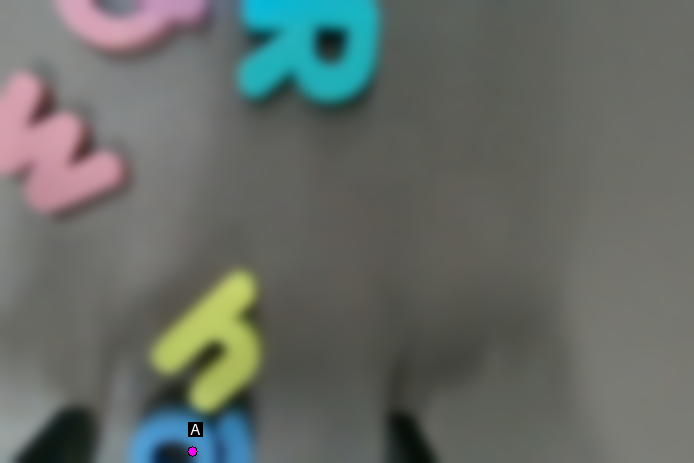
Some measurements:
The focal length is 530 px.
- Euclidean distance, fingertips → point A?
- About 2.0cm.
